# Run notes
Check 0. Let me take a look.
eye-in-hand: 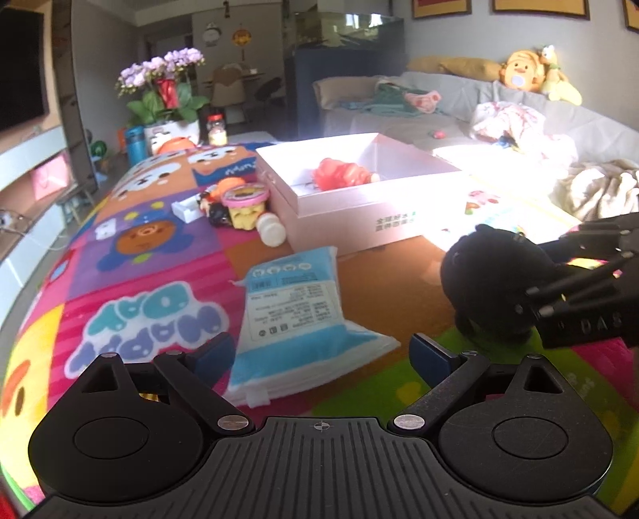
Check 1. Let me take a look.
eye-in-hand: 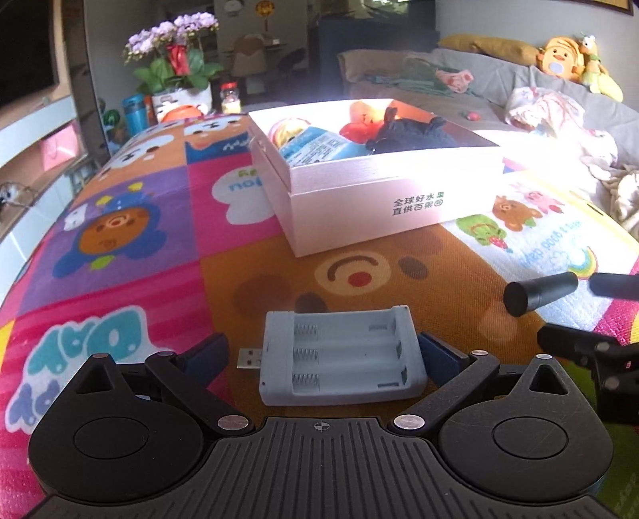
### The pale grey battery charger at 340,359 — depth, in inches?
Around 5.3 inches

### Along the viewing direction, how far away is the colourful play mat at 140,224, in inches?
Around 10.2 inches

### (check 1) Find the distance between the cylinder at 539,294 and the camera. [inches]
Around 6.0 inches

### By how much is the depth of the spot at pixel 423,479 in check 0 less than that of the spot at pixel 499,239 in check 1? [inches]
7.2 inches

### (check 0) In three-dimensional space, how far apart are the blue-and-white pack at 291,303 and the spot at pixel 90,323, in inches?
Around 7.8 inches

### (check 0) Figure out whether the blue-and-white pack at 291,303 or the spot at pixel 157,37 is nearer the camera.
The blue-and-white pack at 291,303

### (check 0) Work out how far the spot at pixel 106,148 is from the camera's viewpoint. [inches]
Around 88.8 inches

